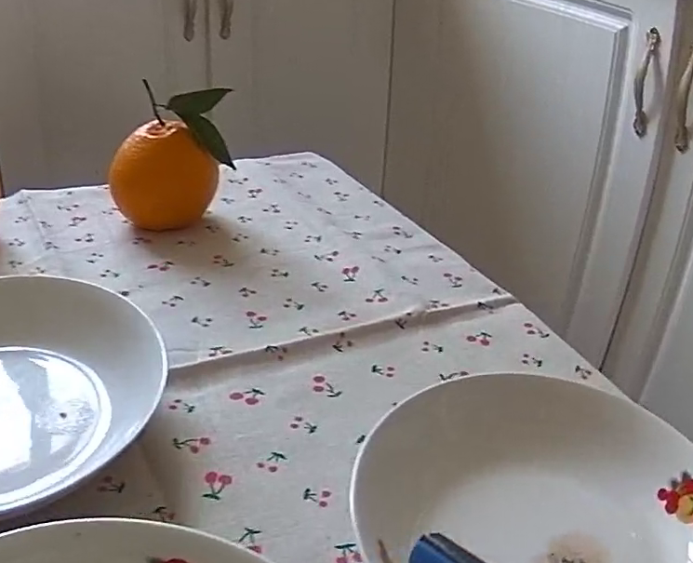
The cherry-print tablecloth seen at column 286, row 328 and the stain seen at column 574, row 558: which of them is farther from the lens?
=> The cherry-print tablecloth.
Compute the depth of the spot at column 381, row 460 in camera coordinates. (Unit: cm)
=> 27.8 cm.
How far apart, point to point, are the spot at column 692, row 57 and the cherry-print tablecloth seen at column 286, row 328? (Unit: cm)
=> 67.3 cm.
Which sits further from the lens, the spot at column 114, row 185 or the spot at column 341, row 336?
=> The spot at column 114, row 185.
